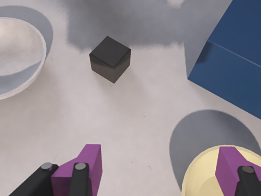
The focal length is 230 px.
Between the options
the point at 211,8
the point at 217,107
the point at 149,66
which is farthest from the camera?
the point at 211,8

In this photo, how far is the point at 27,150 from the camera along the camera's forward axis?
0.232 meters

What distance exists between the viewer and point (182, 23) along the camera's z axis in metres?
0.322

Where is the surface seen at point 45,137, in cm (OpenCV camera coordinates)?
(-8.7, 4.1, 23.9)

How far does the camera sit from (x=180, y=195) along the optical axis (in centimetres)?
21.9

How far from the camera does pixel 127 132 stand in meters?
0.245

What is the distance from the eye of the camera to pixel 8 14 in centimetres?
31.2

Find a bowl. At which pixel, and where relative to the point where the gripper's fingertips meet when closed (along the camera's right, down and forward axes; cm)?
(1, 58), offset (-16.7, -8.1, 15.0)

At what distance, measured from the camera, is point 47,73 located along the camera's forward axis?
27.4 cm

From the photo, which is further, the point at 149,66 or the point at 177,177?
the point at 149,66

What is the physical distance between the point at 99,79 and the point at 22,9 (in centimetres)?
15.4

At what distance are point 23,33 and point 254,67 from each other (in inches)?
10.09

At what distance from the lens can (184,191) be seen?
19.0 cm

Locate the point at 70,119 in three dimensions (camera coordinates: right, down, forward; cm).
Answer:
(-6.4, 2.3, 24.9)

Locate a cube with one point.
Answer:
[110, 59]

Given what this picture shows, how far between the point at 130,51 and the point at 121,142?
10.0 cm

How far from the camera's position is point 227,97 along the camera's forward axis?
263 mm

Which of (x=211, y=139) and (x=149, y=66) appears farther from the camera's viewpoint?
(x=149, y=66)

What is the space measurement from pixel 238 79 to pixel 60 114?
0.190 m
